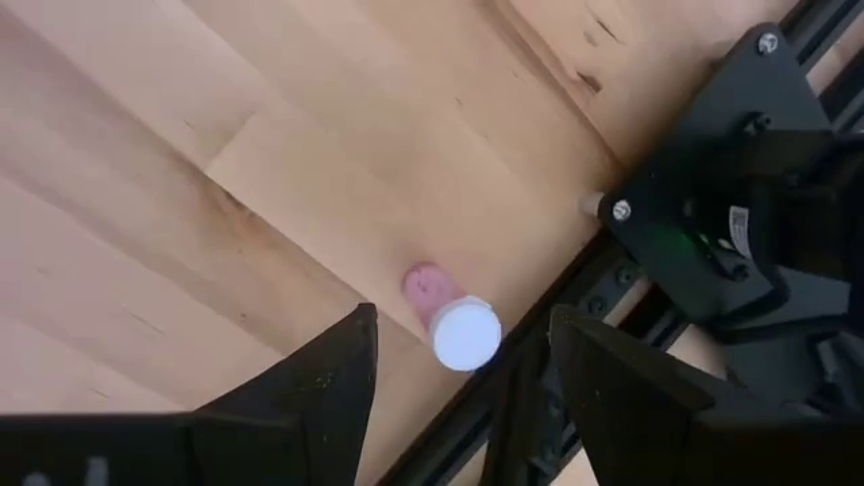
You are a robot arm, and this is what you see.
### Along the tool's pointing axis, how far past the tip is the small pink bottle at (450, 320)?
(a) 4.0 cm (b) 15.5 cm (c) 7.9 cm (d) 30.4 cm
a

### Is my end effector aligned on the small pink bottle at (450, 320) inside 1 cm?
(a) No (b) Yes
a

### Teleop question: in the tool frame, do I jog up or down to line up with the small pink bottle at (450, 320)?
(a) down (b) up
a

